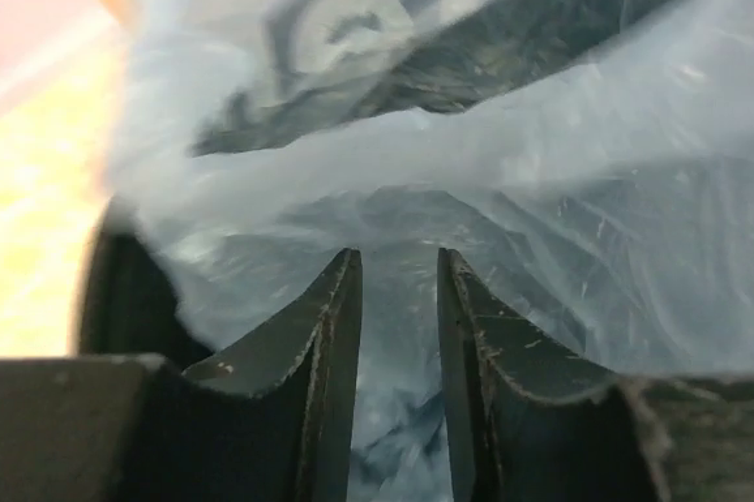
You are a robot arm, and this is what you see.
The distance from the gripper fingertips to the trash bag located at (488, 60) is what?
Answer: ~86mm.
